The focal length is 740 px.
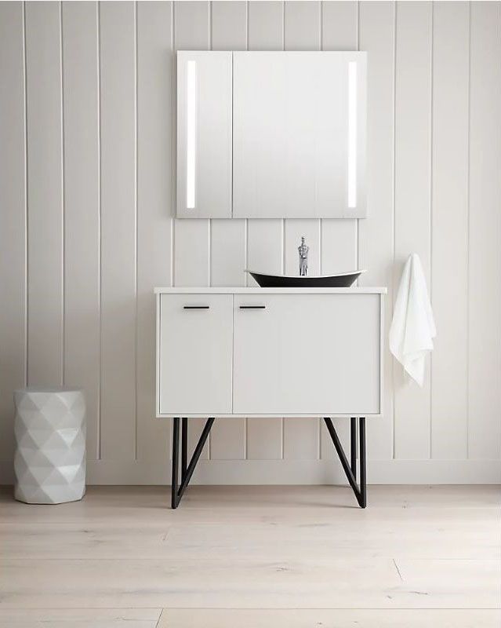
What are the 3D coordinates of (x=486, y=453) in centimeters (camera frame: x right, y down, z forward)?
(95, 56, 298)

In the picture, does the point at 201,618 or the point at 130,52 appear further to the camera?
the point at 130,52

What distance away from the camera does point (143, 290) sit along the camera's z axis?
9.69ft

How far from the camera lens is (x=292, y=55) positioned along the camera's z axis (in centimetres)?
290

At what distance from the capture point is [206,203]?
9.59ft

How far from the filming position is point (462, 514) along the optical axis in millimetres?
2518

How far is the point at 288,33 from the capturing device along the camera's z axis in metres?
2.93

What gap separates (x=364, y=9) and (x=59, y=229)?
4.92 feet

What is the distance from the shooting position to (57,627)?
1.59 metres

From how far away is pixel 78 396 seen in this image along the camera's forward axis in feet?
8.86

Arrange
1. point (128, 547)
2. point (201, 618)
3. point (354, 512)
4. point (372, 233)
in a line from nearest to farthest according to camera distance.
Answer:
point (201, 618), point (128, 547), point (354, 512), point (372, 233)

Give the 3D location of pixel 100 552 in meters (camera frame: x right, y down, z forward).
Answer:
(-0.42, 0.67, 2.09)

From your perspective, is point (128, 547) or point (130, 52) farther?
point (130, 52)

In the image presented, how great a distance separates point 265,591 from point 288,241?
1.51 meters

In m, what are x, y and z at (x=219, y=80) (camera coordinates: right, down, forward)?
(-0.12, -0.92, 2.90)

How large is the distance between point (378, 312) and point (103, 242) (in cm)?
114

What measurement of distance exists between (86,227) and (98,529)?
122 centimetres

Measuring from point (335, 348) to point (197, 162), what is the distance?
95cm

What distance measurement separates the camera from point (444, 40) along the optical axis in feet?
9.65

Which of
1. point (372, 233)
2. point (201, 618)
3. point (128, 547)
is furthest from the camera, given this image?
point (372, 233)

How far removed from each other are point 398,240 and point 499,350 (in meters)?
0.60

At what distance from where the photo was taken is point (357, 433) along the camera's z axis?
2967mm
